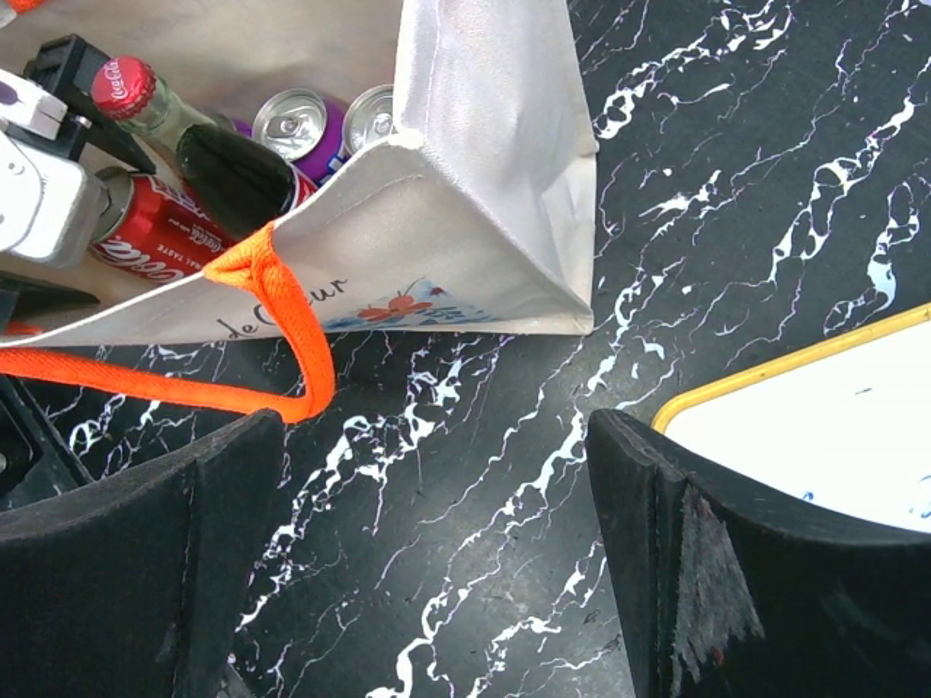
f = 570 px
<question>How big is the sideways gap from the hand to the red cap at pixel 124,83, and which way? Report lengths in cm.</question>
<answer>Approximately 13.3 centimetres left.</answer>
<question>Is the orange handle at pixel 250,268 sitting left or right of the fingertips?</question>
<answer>Left, that's it.</answer>
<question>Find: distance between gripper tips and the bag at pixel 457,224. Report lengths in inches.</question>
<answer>About 4.4 inches straight-line.</answer>
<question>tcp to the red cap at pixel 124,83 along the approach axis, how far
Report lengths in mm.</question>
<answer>Roughly 159 millimetres ahead of the tips.</answer>
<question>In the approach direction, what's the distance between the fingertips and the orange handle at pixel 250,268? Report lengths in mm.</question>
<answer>Something like 74 millimetres.</answer>
